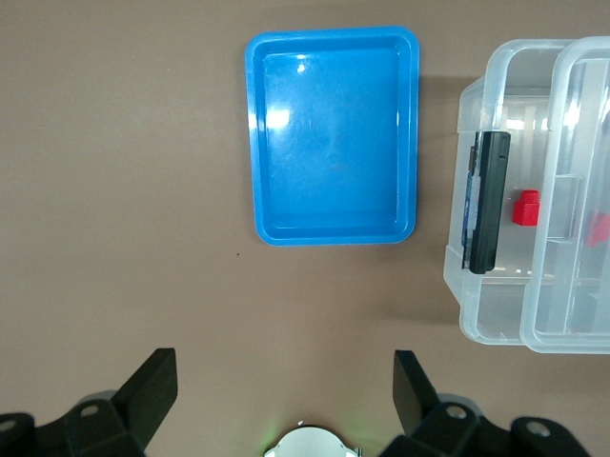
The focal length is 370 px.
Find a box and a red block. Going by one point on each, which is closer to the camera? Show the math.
Box: pixel (477, 295), depth ≈ 48.7 cm
Red block: pixel (525, 207), depth ≈ 58.8 cm
Depths: 48.7 < 58.8
Answer: box
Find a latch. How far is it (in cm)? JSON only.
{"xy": [486, 200], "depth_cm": 45.4}
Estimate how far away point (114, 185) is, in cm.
63.9
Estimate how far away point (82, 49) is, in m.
0.591
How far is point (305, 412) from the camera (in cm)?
73.2
